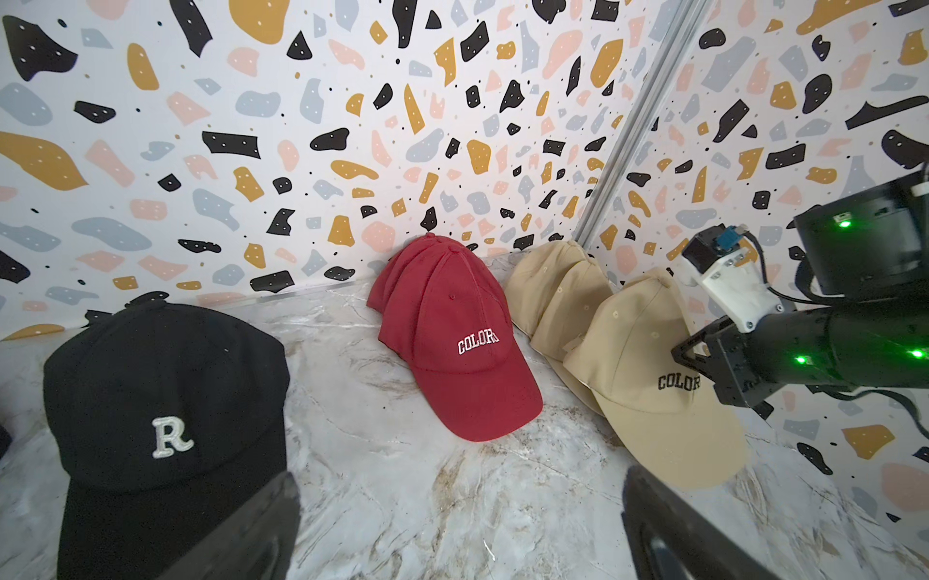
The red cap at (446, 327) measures 16.1 centimeters across.
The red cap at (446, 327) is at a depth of 40.6 centimeters.
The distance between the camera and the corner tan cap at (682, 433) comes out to 38.0 centimeters.
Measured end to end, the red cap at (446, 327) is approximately 24.2 centimeters.
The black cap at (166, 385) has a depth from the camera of 27.7 centimeters.
